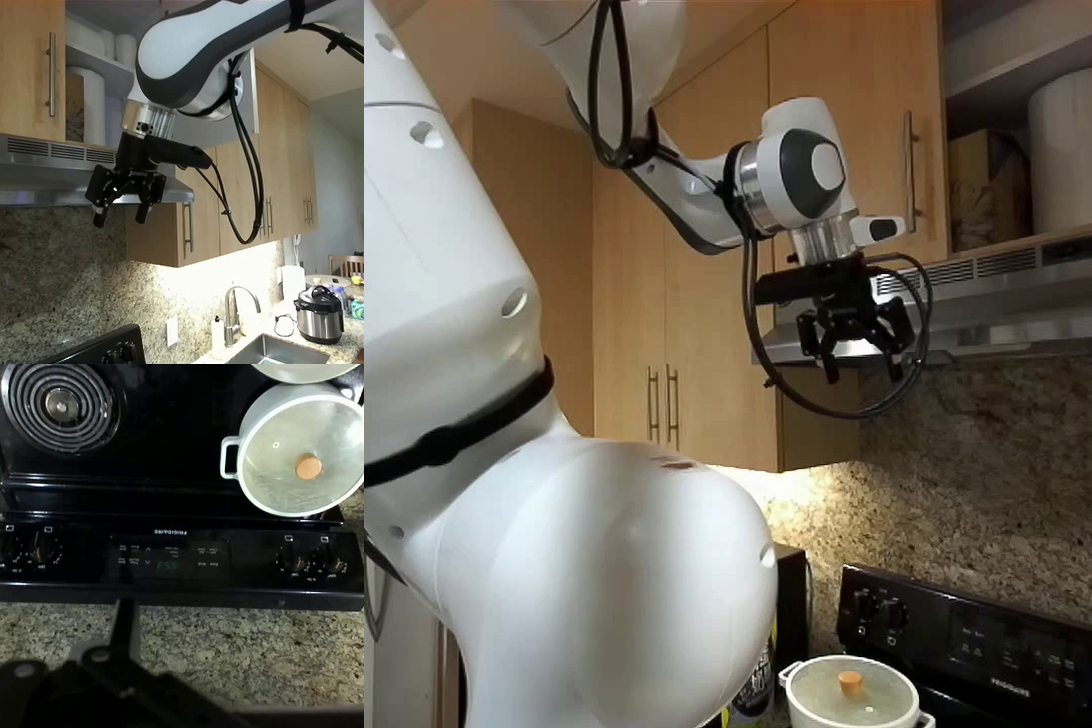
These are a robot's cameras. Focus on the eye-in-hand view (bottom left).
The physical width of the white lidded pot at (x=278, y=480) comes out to 9.9 in.
